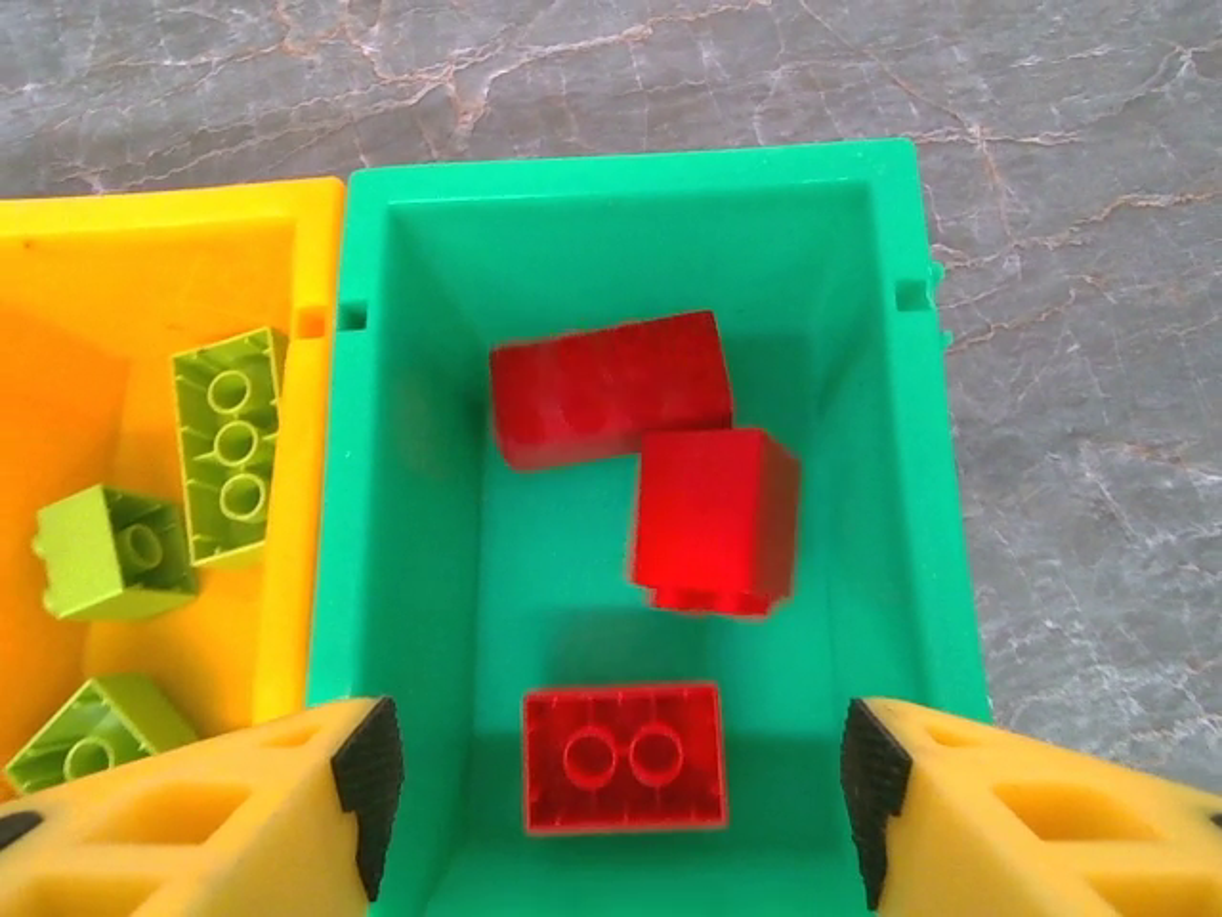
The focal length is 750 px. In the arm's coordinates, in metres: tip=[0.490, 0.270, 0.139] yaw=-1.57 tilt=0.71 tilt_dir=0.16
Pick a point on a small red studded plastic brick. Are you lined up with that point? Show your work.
Small red studded plastic brick: pixel (621, 759)
Where the gripper would land if lowered vertically: (672, 689)
Offset right in the picture: about -0.012 m
Offset up in the picture: about -0.016 m
Picture right, in the arm's axes = (cos(yaw), sin(yaw)) = (cos(-1.57), sin(-1.57)) = (0.001, -1.000)
Picture up, in the arm's axes = (-sin(yaw), cos(yaw)) = (1.000, 0.001)
Move = offset right * picture right + offset up * picture up = -0.012 * (0.001, -1.000) + (-0.016) * (1.000, 0.001) = (-0.016, 0.012) m
Goal = tip + move = (0.490, 0.270) + (-0.016, 0.012) = (0.474, 0.282) m
Distance to move = sqrt((-0.016)^2 + 0.012^2) = 0.02000 m
Lined up (within 0.02 m)? 0.02000 >= 0.02, so no
